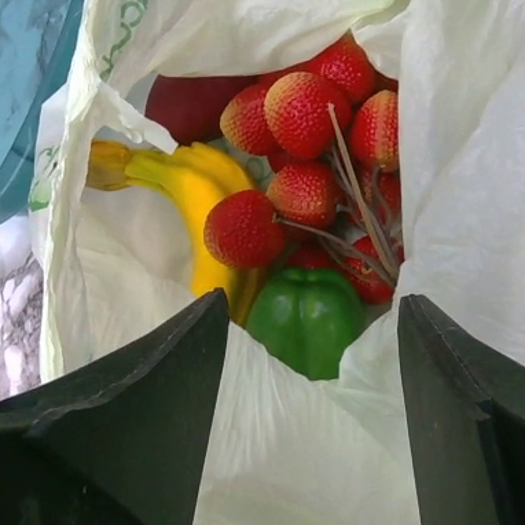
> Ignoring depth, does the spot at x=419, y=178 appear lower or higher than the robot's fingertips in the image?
higher
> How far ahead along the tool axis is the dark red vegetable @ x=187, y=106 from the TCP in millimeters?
176 mm
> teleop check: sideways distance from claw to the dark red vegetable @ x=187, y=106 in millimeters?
80 mm to the left
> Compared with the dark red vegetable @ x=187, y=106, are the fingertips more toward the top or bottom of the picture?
bottom
